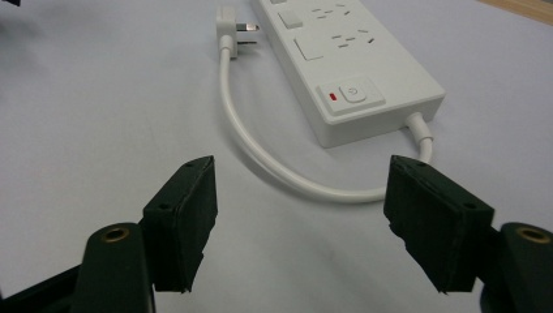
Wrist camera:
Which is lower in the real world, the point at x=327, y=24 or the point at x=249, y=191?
The point at x=249, y=191 is lower.
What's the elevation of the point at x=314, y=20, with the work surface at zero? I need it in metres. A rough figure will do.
Its height is 0.03 m.
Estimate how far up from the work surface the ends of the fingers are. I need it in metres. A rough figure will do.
The tips are 0.06 m up.
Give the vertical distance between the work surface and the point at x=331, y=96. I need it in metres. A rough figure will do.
It's 0.03 m up.
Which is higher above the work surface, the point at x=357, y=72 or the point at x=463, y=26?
The point at x=357, y=72 is higher.
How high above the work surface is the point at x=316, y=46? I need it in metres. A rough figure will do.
It's 0.03 m up.
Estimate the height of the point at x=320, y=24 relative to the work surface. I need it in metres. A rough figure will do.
Its height is 0.03 m.
